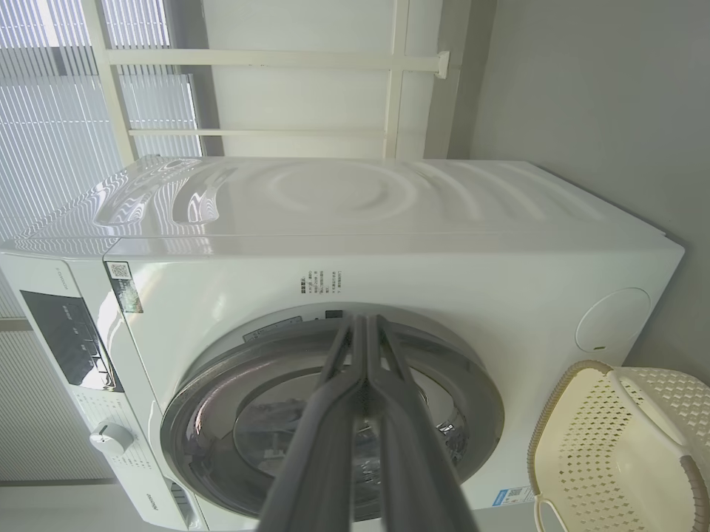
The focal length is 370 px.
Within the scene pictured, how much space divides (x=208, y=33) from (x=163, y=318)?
86.6 centimetres

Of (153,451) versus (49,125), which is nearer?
(153,451)

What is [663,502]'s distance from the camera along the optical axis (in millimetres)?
489

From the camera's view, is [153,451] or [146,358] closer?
[146,358]

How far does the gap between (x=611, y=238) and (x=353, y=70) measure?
2.693ft

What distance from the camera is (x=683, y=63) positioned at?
0.43 metres

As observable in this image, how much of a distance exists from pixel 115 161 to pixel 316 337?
1.03 meters

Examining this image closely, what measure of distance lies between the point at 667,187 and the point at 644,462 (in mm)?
399

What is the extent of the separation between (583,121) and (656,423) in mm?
488

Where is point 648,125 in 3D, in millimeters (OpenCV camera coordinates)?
(405, -195, 490)

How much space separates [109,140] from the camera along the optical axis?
3.373ft

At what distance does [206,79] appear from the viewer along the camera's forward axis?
3.169ft

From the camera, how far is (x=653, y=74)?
1.565ft

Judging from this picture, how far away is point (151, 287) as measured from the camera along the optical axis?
0.38 m

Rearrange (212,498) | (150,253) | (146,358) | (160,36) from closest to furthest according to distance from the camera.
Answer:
(150,253), (146,358), (212,498), (160,36)

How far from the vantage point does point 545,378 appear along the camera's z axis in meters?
0.52

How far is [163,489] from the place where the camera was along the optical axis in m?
0.58

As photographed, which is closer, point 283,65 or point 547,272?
point 547,272

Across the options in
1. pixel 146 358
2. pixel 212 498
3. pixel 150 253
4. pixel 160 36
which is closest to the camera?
pixel 150 253

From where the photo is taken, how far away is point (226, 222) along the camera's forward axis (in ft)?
1.42

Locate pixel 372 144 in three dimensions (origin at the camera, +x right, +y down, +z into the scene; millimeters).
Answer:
(47, -370, 1094)

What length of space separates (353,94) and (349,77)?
47mm

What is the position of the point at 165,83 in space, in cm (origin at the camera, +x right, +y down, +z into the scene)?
(-51.9, -49.6, 95.8)
